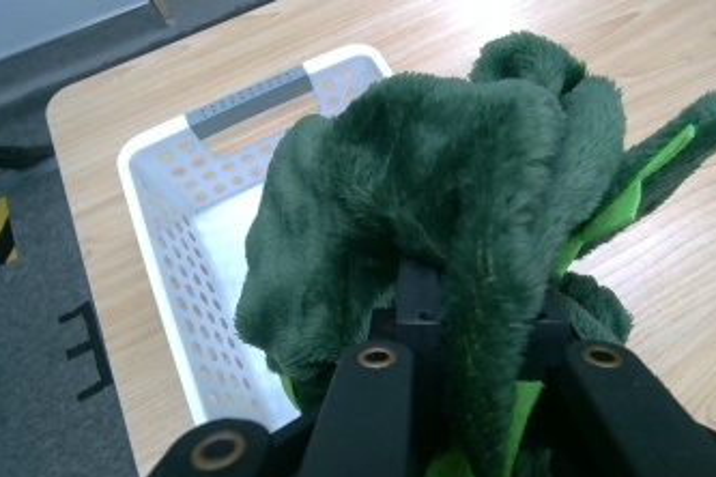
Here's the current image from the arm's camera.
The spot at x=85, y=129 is 0.0 cm above the table.
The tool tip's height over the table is 18.6 cm.
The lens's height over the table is 29.4 cm.
